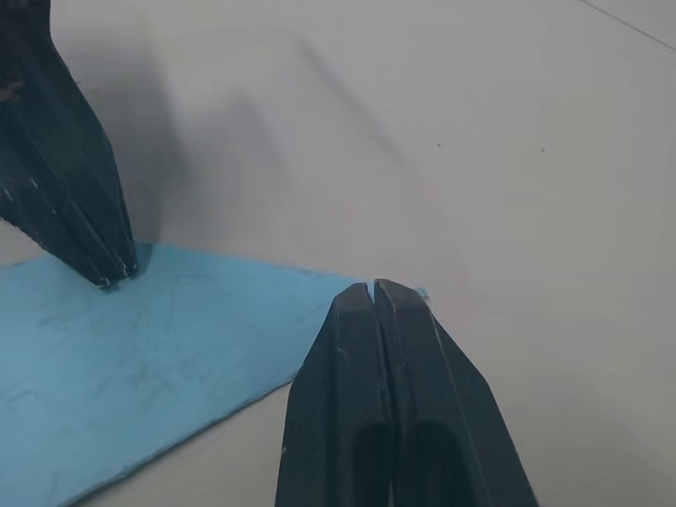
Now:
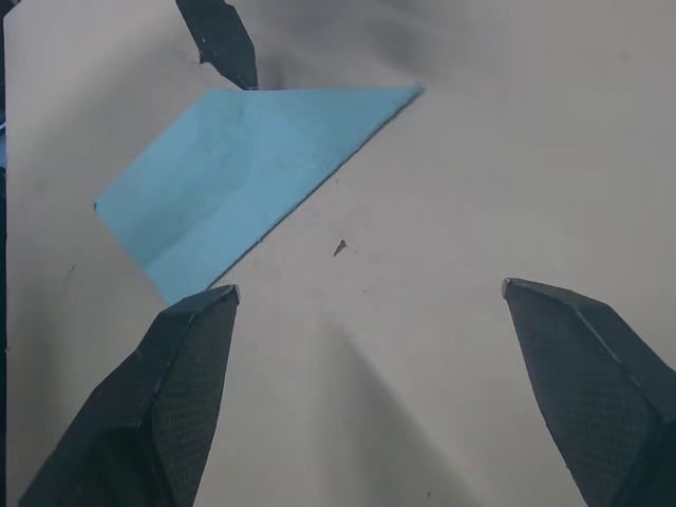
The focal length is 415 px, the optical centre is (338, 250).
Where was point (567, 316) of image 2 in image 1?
on the gripper
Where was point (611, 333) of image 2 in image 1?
on the gripper
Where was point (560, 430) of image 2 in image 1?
on the gripper
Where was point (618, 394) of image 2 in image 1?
on the gripper
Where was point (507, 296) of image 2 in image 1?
on the gripper
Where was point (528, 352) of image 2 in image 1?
on the gripper
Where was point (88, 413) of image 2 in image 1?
on the gripper
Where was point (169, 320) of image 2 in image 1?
on the gripper
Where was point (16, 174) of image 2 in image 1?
out of view
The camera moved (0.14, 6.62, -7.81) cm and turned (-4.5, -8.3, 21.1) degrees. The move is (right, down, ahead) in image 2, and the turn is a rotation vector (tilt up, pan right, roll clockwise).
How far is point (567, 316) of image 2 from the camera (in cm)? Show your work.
In image 1: it moves with the camera, so can't triangulate
Depth ≈ 7.4 cm
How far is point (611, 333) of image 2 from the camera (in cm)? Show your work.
In image 1: it moves with the camera, so can't triangulate
Depth ≈ 6.7 cm
